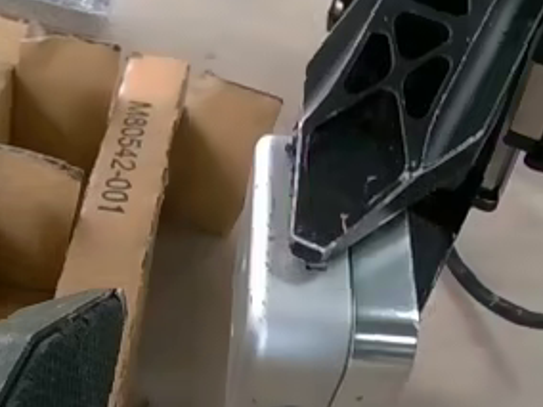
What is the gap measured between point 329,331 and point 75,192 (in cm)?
9.0

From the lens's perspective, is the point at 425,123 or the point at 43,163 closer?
the point at 425,123

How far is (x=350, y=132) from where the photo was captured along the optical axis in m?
0.109

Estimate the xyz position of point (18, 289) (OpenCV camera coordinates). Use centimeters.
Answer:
(-5.9, 2.1, 18.1)

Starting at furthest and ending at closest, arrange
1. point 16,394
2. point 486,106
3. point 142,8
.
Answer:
point 142,8 → point 486,106 → point 16,394

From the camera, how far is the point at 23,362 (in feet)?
0.241

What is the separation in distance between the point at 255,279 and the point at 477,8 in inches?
2.13

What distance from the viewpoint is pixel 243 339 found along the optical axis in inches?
4.02

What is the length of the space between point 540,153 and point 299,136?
7.5cm

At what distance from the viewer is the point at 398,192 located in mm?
103

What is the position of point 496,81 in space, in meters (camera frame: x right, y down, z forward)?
(0.035, -0.019, 0.117)

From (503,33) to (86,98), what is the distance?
119 millimetres

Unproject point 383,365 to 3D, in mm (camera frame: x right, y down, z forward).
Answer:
(15, 22, 99)

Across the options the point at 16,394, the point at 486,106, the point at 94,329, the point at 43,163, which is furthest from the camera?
the point at 43,163

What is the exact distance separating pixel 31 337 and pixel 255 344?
0.031 meters

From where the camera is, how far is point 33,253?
17.4cm

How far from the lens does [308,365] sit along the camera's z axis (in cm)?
9.9

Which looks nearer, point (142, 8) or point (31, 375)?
point (31, 375)

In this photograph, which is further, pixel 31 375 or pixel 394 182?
pixel 394 182

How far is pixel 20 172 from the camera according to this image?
0.167 metres

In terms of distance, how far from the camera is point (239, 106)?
20.4 centimetres

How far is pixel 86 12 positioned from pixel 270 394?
189mm

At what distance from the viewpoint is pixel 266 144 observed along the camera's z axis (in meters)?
0.117
